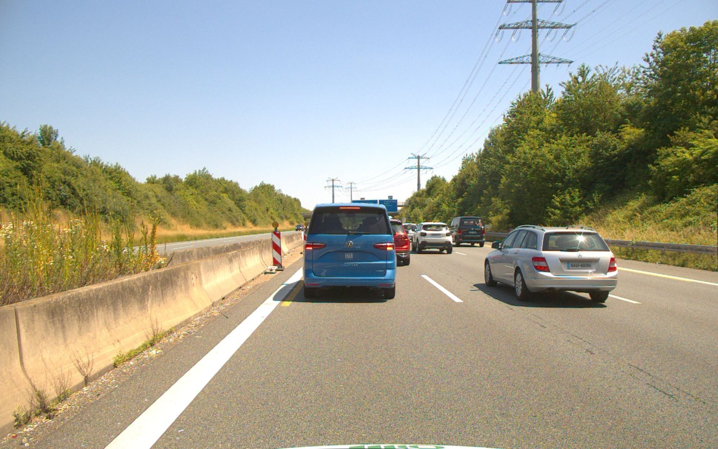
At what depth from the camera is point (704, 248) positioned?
22103 millimetres

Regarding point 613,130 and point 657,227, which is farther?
point 613,130

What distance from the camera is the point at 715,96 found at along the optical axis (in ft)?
125

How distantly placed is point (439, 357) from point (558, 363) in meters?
1.30

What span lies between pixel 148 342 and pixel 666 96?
4019 cm

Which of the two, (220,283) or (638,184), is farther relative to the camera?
(638,184)

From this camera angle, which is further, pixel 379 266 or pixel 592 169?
pixel 592 169

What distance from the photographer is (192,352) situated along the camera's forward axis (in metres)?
6.99

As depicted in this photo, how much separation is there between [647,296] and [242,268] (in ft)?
30.3

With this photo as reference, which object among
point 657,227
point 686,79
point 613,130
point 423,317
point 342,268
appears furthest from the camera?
point 613,130

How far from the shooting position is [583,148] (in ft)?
157

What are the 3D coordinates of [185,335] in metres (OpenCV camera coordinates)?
(-2.38, 1.46, 8.03)

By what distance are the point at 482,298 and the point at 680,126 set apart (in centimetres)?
3376

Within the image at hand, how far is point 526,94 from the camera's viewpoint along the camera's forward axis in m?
70.9

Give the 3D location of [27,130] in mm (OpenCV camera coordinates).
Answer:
(-30536, -7851, 54711)

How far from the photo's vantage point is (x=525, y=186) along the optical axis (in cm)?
5134

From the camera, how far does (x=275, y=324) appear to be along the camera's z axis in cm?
904

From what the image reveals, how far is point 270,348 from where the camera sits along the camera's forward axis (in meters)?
7.35

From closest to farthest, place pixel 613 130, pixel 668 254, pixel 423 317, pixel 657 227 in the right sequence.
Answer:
1. pixel 423 317
2. pixel 668 254
3. pixel 657 227
4. pixel 613 130

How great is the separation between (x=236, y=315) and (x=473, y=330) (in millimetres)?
3877

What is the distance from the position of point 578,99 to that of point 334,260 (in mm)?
47156

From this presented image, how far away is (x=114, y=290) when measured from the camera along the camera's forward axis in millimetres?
6717

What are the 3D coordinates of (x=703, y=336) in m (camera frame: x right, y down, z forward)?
(4.61, 1.50, 8.20)
